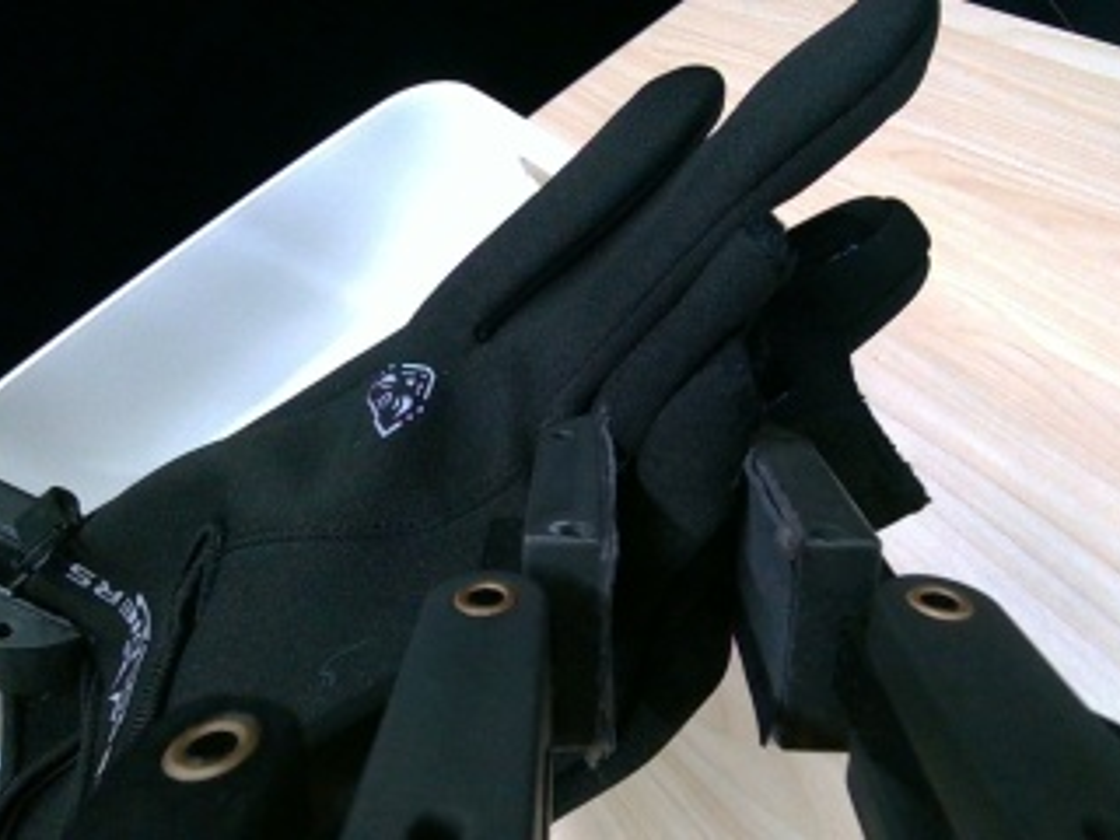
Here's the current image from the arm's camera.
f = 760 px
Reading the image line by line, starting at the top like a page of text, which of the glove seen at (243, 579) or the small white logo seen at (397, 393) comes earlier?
the small white logo
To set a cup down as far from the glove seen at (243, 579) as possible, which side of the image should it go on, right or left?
right
